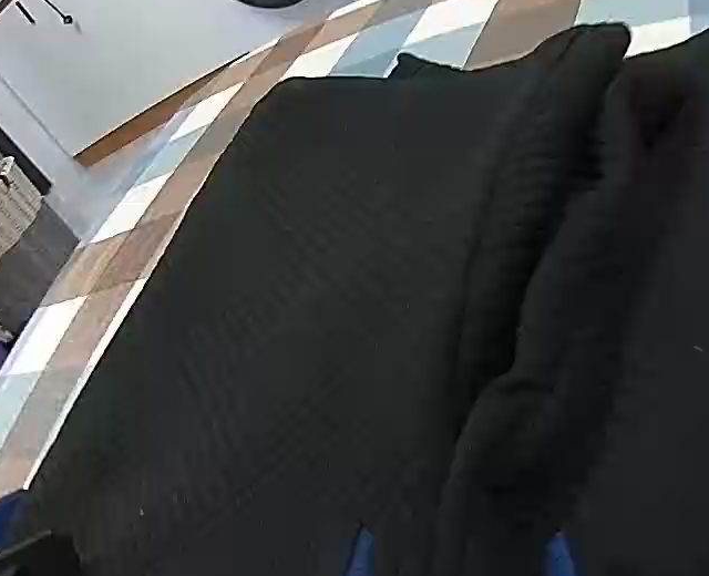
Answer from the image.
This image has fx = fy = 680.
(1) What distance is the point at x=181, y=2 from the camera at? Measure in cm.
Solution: approx. 239.5 centimetres
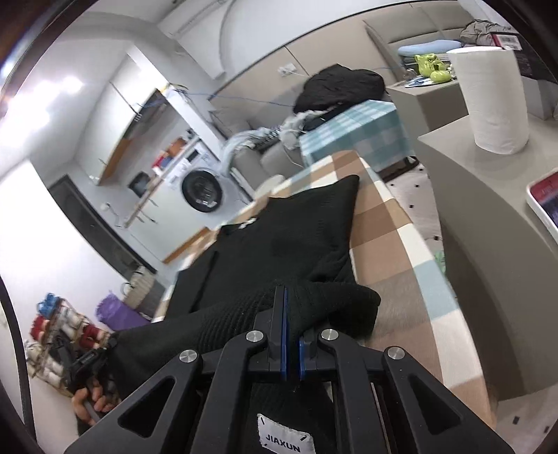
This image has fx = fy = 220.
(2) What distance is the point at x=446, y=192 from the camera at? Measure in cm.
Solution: approx. 26.9 centimetres
